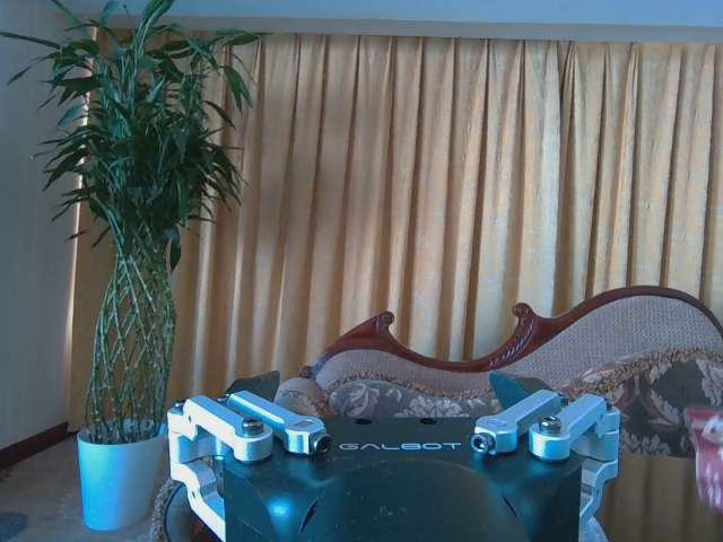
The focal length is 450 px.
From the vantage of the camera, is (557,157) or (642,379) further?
(557,157)

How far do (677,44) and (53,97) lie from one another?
10.692 feet

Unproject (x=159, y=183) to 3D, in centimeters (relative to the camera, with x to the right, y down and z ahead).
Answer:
(-79.5, -36.3, 172.8)

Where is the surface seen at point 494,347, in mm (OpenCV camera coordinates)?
(688, 372, 2344)

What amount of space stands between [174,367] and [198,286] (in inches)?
18.57

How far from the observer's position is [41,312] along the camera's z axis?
91.48 inches

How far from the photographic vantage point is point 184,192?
1.71m

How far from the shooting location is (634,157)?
2.34 m

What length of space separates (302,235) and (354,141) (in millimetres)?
588

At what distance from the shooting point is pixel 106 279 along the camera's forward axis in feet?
8.12

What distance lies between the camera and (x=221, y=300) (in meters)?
2.49

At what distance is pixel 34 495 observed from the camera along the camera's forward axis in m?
1.92

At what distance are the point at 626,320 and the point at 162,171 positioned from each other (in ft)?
6.30

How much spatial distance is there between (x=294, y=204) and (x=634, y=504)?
2183mm

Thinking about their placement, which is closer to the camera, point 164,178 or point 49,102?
point 164,178

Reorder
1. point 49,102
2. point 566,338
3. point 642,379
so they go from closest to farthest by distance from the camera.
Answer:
point 642,379, point 566,338, point 49,102

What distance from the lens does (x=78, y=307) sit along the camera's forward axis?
2.52 metres

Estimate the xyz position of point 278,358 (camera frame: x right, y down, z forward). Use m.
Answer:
(-0.477, 0.459, 2.494)

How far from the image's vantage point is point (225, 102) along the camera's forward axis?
2.47m

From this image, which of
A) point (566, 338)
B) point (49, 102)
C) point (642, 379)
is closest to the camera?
point (642, 379)

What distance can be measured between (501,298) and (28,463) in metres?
2.52

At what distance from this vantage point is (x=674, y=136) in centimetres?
232.3

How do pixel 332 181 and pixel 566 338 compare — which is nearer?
pixel 566 338
